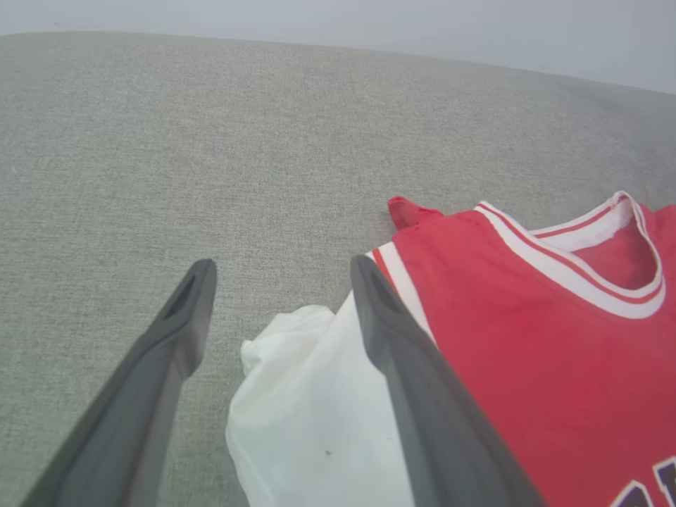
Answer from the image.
**Question:** How far from the camera would you say the surface at (120, 136) is?
**Answer:** 23.7 centimetres

**Question:** How far from the camera would you say the surface at (255, 32) is?
**Answer:** 52.8 centimetres

**Question:** How far from the camera would you say the surface at (126, 225) is?
**Answer:** 19.7 centimetres

**Question:** How far from the camera would you say the surface at (302, 210) is?
**Answer:** 22.6 centimetres

**Question:** How far from the camera would you say the surface at (20, 24) is?
**Answer:** 46.6 centimetres

